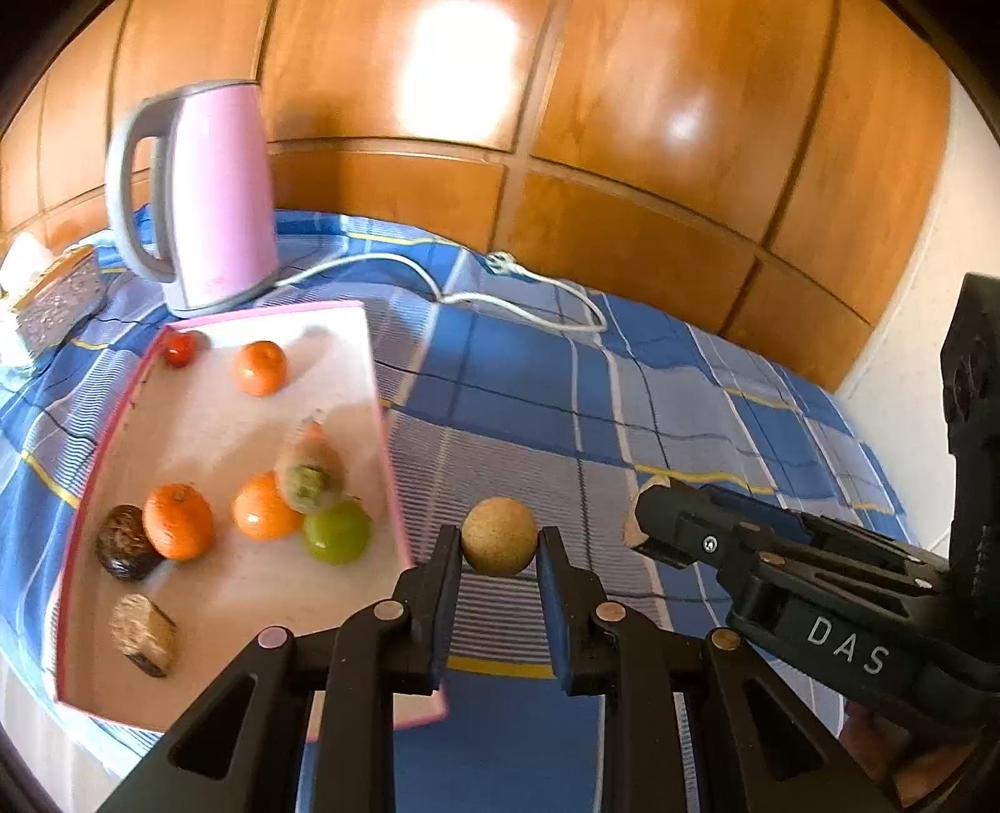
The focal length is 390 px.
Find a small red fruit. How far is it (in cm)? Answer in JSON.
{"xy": [178, 350], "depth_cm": 22.4}
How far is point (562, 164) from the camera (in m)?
0.39
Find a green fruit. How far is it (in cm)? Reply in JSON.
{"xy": [337, 532], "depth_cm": 15.2}
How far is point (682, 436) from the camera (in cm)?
31.2
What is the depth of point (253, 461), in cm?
19.5
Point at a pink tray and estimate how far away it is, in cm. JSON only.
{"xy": [205, 631], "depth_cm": 12.2}
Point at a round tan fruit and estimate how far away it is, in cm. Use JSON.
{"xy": [499, 537], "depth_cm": 11.1}
